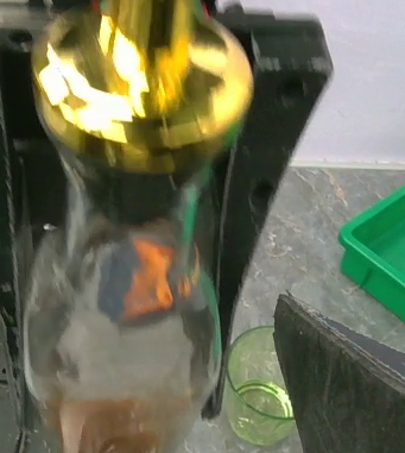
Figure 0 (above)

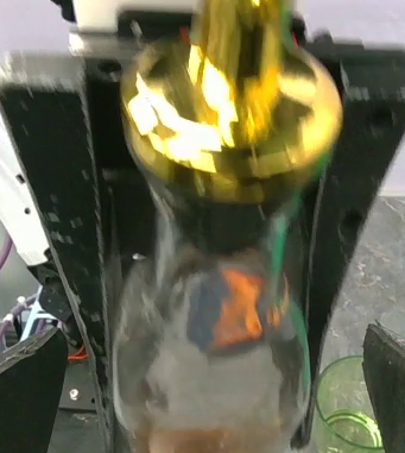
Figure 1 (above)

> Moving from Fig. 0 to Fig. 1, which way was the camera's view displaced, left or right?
left
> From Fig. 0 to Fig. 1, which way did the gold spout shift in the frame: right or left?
right
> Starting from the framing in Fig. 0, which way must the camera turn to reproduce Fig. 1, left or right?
left
